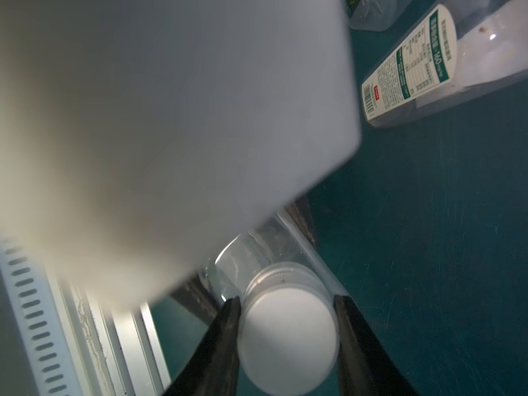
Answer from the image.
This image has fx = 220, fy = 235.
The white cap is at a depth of 8 cm.
